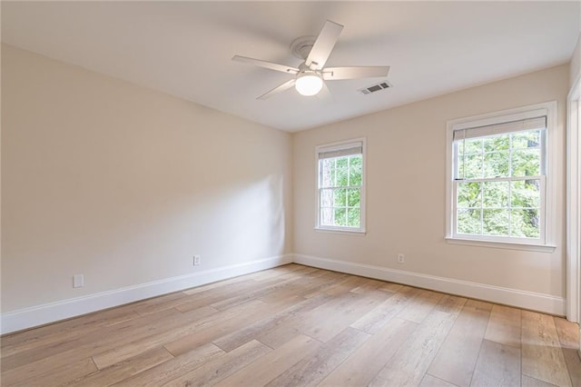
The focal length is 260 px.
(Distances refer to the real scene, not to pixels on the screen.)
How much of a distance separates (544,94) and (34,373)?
16.5 ft

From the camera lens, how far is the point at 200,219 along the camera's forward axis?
3725mm

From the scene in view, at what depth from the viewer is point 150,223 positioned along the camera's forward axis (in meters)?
3.23

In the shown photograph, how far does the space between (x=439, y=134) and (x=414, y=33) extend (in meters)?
1.66

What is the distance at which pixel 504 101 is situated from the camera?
298 cm

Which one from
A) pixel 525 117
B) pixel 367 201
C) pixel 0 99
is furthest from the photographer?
pixel 367 201

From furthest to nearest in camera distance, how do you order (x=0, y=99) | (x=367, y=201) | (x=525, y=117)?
(x=367, y=201) → (x=525, y=117) → (x=0, y=99)

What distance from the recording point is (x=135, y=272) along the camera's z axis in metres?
3.09

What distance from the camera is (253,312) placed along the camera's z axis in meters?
2.77

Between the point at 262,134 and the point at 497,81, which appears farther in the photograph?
the point at 262,134

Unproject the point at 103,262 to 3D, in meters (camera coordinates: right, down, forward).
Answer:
(-2.02, 0.75, 2.86)

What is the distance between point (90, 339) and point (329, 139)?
4.03 meters

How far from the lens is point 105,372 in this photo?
1.81m

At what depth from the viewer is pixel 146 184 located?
3.21 metres

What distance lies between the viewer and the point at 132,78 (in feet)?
9.79

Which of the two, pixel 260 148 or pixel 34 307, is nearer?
pixel 34 307

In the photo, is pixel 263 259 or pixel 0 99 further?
pixel 263 259

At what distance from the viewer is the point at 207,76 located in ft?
9.60

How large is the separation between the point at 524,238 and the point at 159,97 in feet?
14.9

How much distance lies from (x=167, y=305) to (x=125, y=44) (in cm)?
266

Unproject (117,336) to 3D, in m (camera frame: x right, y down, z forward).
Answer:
(-1.49, 1.23, 2.28)

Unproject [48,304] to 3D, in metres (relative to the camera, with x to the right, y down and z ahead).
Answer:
(-2.30, 1.06, 2.51)

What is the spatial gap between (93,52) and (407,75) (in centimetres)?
315
